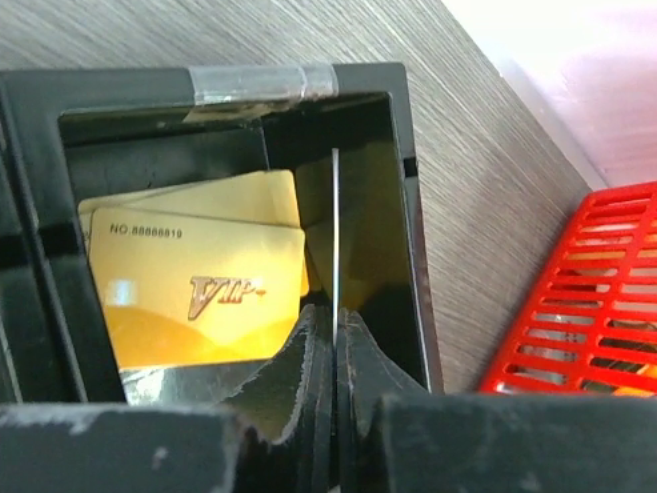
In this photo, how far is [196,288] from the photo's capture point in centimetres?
19.2

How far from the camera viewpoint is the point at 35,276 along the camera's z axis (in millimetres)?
110

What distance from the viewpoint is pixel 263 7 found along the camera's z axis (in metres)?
0.231

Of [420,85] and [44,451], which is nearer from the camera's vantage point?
[44,451]

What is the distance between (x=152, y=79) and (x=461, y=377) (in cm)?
27.3

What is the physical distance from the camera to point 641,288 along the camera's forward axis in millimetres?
313

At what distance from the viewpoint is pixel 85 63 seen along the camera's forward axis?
0.186 meters

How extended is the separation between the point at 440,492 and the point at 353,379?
59 millimetres

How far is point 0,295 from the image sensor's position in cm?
10.6

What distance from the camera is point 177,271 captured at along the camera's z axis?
0.615ft

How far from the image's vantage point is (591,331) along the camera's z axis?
0.310m

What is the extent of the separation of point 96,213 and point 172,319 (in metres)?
0.045

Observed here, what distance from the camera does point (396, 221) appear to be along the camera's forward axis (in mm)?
184

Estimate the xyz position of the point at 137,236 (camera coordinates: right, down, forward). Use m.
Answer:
(-0.064, -0.003, 0.178)

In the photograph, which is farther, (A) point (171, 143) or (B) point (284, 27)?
(B) point (284, 27)

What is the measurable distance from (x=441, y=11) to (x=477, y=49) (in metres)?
0.039

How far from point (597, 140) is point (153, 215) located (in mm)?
397

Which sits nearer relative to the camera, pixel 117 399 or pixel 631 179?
pixel 117 399

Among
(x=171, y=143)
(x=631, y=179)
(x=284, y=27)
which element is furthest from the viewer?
(x=631, y=179)

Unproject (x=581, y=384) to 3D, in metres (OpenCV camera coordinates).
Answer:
(0.145, 0.079, 0.292)

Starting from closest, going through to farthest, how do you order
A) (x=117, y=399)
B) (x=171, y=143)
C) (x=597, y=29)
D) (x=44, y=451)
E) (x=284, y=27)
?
(x=44, y=451)
(x=117, y=399)
(x=171, y=143)
(x=284, y=27)
(x=597, y=29)

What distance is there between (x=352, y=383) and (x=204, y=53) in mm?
171

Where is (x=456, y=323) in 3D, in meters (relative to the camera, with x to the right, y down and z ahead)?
(0.080, 0.048, 0.326)
